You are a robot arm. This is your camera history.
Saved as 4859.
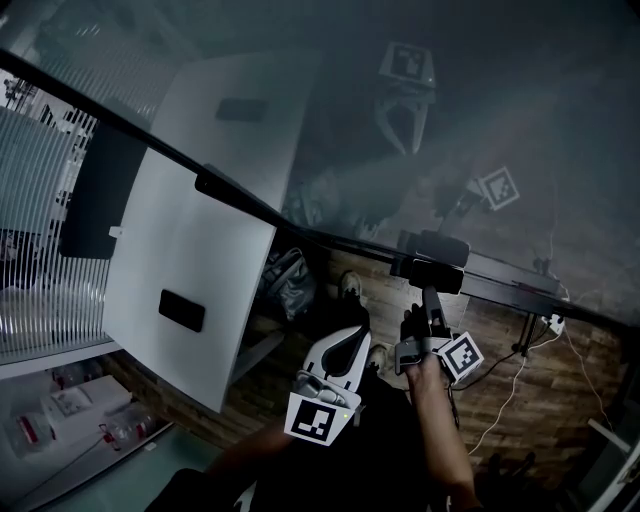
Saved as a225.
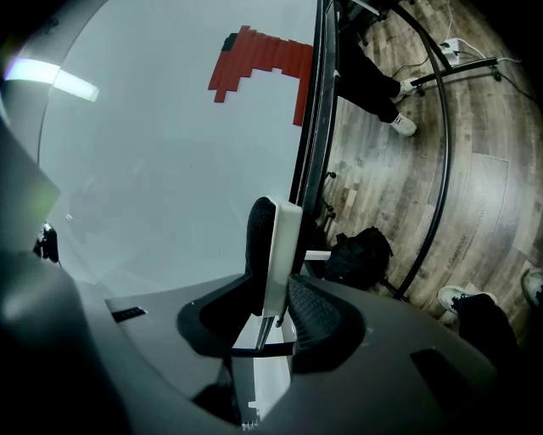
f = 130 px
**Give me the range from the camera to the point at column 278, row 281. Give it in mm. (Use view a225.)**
96 mm

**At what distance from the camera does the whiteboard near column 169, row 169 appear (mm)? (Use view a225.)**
101 mm

